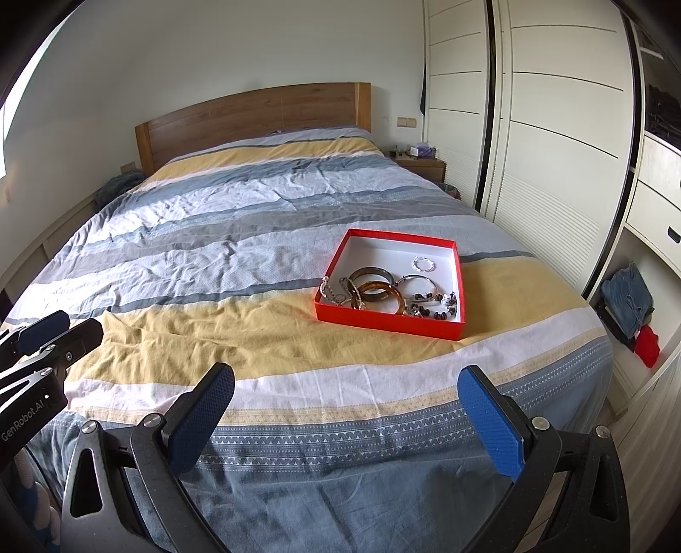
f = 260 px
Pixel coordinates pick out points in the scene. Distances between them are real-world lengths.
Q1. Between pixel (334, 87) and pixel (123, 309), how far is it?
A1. 1.907 metres

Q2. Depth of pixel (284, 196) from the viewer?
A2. 0.786 metres

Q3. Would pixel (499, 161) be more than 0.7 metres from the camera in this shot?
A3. Yep

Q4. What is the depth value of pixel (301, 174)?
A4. 0.998 metres

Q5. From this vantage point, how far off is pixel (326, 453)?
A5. 0.217 metres

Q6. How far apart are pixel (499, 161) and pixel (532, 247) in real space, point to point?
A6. 0.527 metres

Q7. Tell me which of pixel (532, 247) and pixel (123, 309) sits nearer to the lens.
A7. Pixel (123, 309)

